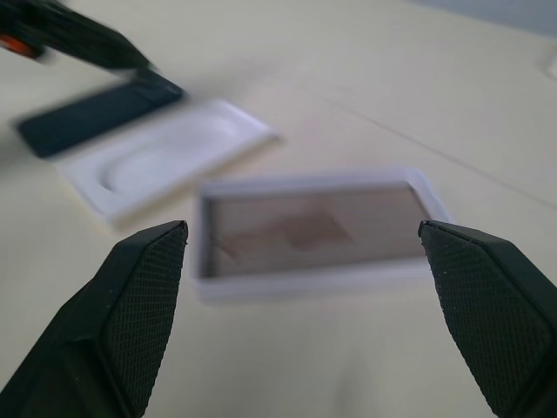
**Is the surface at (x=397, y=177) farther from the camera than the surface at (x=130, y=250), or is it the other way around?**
surface at (x=397, y=177)

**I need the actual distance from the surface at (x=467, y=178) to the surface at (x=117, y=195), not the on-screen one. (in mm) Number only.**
276

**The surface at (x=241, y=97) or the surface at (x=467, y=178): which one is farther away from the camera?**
surface at (x=241, y=97)

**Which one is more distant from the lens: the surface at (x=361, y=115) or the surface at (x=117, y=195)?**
surface at (x=361, y=115)

